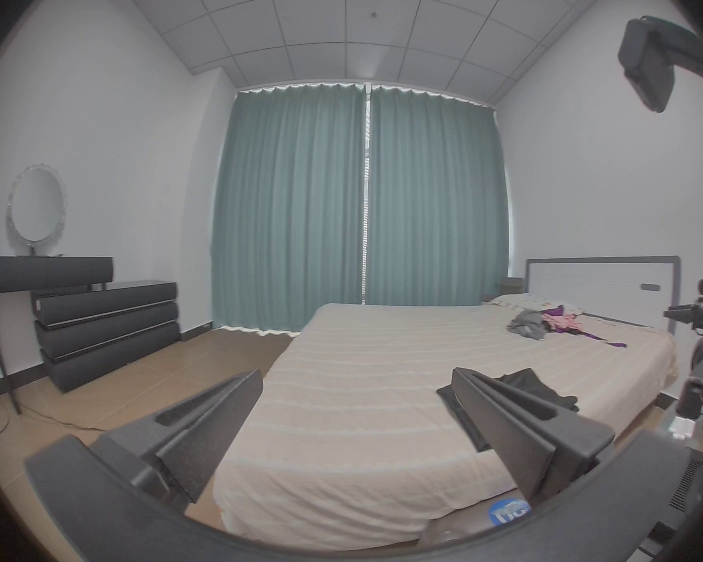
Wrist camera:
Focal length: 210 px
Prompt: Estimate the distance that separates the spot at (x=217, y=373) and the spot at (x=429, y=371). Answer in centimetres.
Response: Estimated: 134.6 cm.

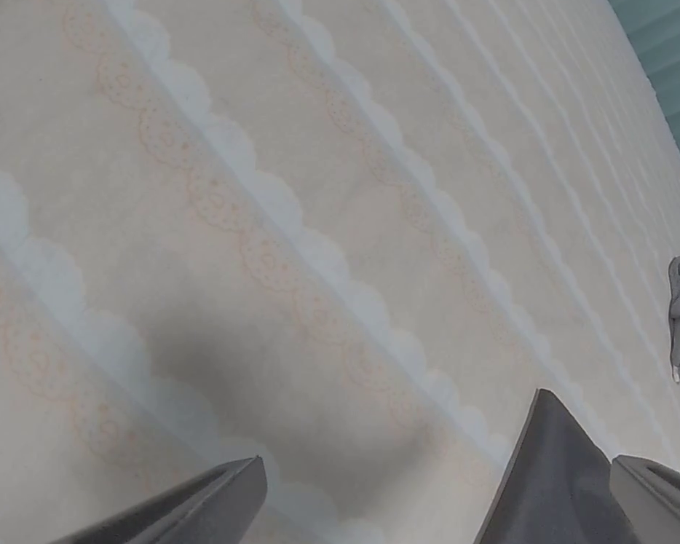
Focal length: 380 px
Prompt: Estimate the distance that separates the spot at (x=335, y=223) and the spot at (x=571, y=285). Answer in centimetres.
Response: Estimated: 20.6 cm.

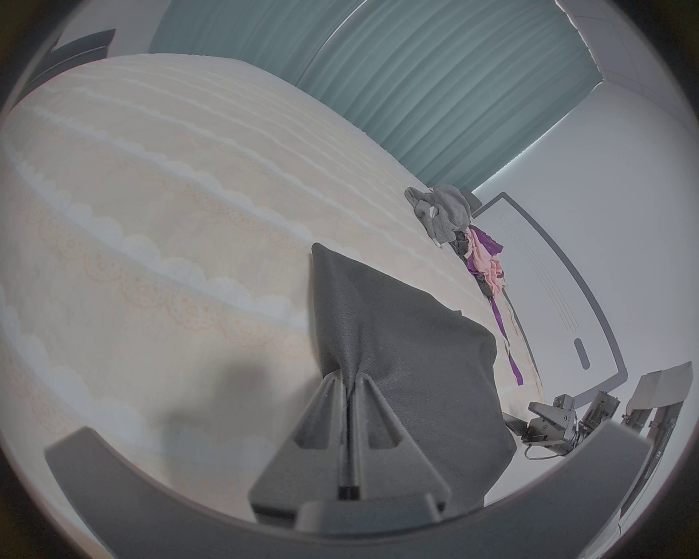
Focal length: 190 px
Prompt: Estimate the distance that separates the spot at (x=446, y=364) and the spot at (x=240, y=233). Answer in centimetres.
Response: Estimated: 21.7 cm.

